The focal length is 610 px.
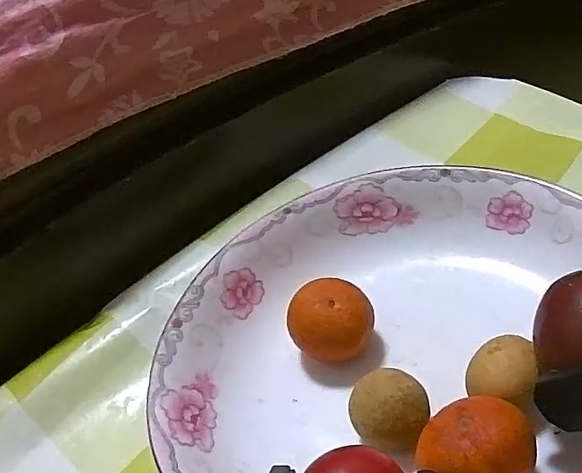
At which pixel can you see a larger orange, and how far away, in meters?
(476,449), 0.154 meters

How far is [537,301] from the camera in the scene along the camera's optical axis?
0.22m

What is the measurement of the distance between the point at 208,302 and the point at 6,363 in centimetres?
11.0

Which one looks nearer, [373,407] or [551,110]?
[373,407]

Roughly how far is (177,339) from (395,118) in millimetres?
192

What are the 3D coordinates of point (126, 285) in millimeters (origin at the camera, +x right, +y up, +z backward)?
(-79, -22, -287)

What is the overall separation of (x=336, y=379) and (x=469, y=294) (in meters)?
0.06

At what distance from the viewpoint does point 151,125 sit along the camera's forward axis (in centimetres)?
28.5

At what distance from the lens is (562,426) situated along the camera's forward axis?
0.15 meters

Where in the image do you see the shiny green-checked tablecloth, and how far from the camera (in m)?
[520, 144], 0.308 m

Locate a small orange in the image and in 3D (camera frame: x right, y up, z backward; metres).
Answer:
(329,317), at (0.013, -0.028, -0.210)

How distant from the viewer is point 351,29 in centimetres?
32.4

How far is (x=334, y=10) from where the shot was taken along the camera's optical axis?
320 millimetres

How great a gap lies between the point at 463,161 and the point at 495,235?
7.4cm

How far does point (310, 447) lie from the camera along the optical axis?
0.20m

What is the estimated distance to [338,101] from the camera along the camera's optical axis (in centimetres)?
32.8

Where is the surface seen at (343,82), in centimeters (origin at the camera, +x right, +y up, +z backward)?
(2.7, 8.4, -32.5)

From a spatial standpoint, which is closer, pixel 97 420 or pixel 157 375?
pixel 157 375

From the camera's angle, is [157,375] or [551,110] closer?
[157,375]

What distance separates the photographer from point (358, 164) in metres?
0.32

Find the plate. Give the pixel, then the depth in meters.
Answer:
(260, 240), 0.249 meters
